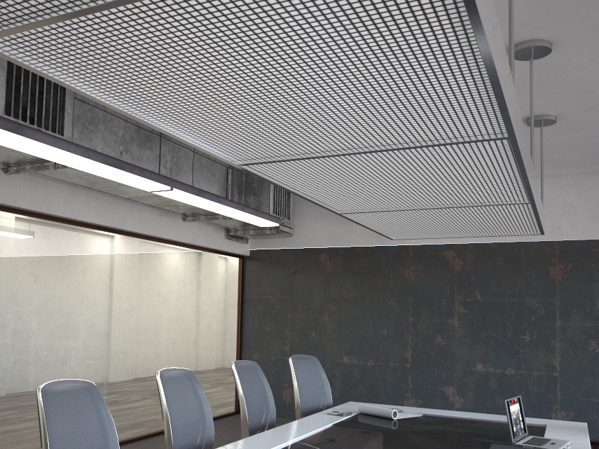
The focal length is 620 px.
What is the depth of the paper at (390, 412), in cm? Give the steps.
Edge pixels: (358, 405), (420, 416)
Physical size ≈ 50.4 cm
Size in the image = sqrt((420 - 358)^2 + (416 - 405)^2) = 63 px
Distance = focal length * physical size / size in the image = 620 * 50.4 / 63 = 496.0 cm
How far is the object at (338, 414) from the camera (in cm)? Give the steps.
Edge pixels: (327, 414), (352, 414)
Physical size ≈ 19.8 cm
Size in the image = 352 - 327 = 25 px
Distance = focal length * physical size / size in the image = 620 * 19.8 / 25 = 491.0 cm
